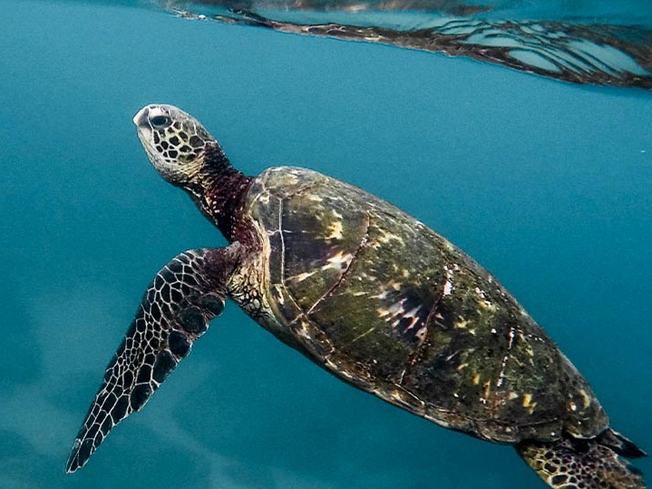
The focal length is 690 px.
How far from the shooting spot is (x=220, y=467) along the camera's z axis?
41.2 feet

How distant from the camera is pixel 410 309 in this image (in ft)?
16.1

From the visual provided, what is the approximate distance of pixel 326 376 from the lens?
17.6 m

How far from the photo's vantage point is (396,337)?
15.8ft

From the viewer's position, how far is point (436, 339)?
4.90 m

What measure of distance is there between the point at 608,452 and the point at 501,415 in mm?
1231

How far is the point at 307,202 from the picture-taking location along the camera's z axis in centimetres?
527

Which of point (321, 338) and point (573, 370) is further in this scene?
point (573, 370)

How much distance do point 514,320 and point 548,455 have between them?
0.98m

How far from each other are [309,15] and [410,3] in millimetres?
1920

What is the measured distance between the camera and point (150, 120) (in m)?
6.10

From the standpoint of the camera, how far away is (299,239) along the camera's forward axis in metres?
5.04

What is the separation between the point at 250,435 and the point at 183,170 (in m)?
8.85

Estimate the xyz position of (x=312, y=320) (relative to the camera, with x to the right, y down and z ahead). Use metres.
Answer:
(-0.15, 0.51, 4.83)

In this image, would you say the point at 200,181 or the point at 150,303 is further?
the point at 200,181

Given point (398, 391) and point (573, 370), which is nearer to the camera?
point (398, 391)

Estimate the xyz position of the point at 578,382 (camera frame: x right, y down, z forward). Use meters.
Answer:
(1.58, 1.01, 5.72)

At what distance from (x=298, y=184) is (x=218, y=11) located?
8.75 meters

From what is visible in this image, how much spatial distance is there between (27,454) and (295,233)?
7.95 meters

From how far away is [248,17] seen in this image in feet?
44.2

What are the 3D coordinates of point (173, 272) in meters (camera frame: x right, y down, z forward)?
(-1.17, 0.21, 5.28)
